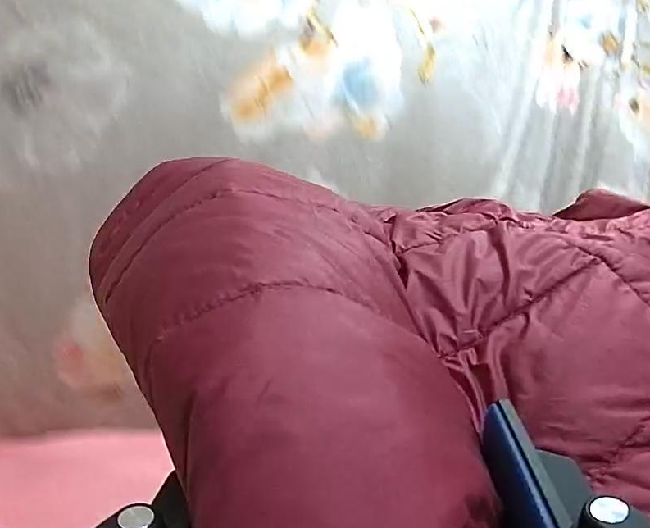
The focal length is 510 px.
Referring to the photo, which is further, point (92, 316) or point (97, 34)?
point (92, 316)

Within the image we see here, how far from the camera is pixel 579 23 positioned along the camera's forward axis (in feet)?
2.868

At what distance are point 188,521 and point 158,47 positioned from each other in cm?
60.6

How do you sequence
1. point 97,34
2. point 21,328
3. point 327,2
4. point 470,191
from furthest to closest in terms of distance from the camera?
point 470,191 > point 327,2 > point 21,328 > point 97,34

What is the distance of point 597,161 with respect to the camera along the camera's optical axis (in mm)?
903

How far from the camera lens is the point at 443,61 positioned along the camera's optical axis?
0.785 meters

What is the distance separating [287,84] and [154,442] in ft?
1.873

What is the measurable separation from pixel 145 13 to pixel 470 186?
0.605 metres

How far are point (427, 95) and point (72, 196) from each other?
556 millimetres

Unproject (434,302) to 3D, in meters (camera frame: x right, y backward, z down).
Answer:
(0.031, -0.141, 0.011)

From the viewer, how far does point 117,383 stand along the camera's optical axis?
27.11 inches

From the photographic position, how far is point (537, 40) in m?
0.867

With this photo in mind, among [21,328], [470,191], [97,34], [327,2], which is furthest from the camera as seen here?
[470,191]

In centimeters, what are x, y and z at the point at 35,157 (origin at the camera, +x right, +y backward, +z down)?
(-35.4, -53.6, -13.0)

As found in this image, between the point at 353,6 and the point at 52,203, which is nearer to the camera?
the point at 52,203

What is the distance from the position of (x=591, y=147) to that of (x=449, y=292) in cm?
93.9

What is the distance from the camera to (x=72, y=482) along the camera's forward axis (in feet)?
1.967

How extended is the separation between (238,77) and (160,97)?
0.356 feet

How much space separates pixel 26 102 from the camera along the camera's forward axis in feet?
1.679

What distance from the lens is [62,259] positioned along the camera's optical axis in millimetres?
588

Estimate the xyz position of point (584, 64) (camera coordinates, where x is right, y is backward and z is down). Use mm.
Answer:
(523, -885, -418)

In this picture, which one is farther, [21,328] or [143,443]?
[143,443]

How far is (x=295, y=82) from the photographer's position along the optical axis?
2.219 feet
